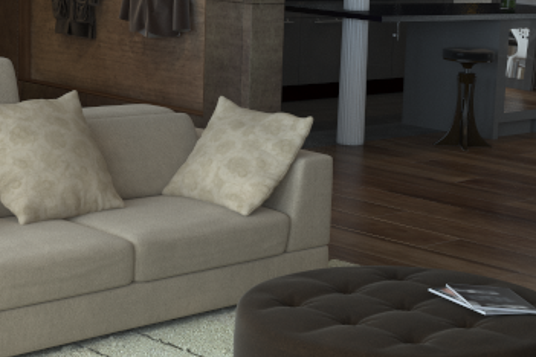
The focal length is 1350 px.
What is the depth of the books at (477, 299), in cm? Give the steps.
Endpoints: (429, 290), (535, 314)
Physical span ≈ 35.8 cm
Span in the image = sqrt((535 - 429)^2 + (314 - 290)^2) = 109 px
Distance from the camera = focal length * physical span / span in the image = 1350 * 35.8 / 109 = 443.4 cm
